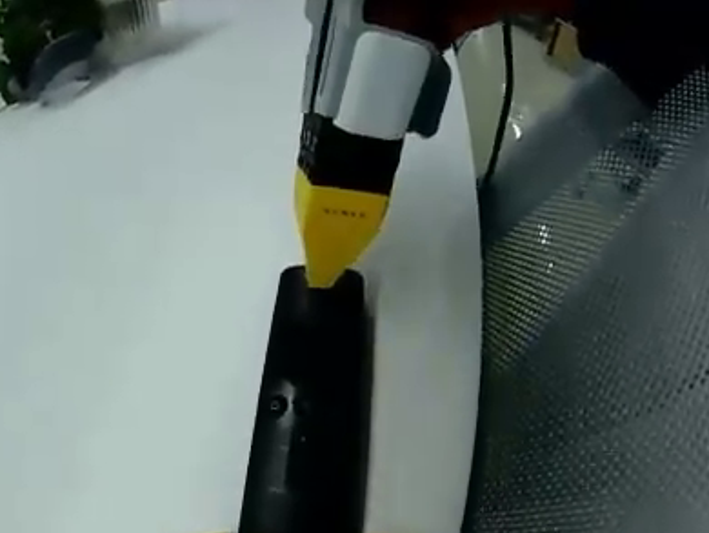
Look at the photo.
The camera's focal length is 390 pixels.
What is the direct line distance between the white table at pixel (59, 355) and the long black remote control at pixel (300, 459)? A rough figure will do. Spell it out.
thirteen centimetres
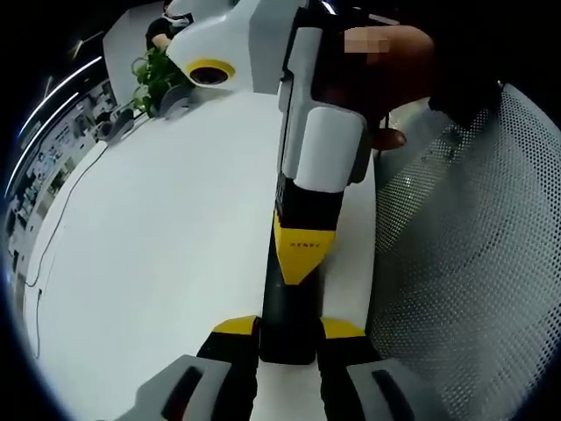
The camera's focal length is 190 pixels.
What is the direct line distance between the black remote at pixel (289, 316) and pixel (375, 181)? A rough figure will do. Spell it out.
eighteen centimetres
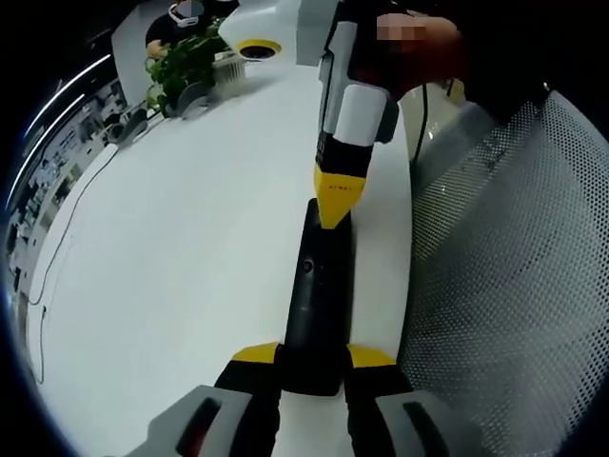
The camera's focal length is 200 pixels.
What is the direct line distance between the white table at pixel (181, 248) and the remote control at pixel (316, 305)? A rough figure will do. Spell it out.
fourteen centimetres
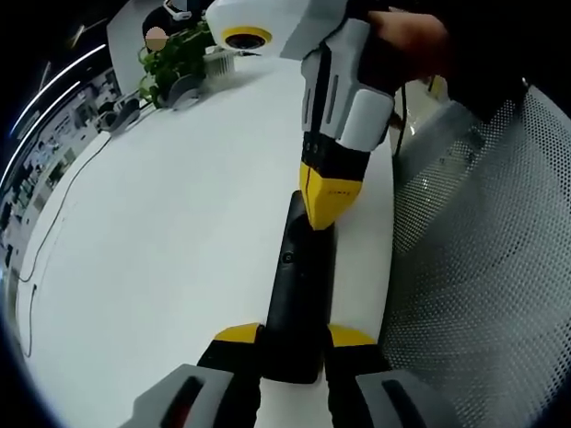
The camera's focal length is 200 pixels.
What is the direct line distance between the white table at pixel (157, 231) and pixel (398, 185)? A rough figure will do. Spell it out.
twenty-seven centimetres
